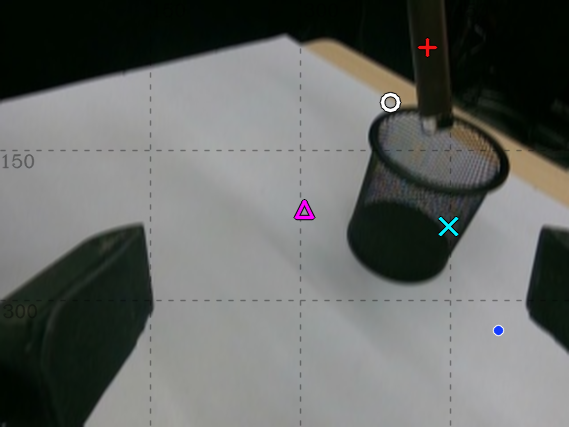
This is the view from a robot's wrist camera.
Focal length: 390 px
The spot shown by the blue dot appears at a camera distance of 262 mm.
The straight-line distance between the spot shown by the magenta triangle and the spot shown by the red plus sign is 164 mm.
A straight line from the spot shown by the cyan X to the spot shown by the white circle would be 268 mm long.
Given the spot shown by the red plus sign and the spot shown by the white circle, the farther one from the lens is the spot shown by the white circle.
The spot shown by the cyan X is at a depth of 242 mm.
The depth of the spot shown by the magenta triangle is 330 mm.
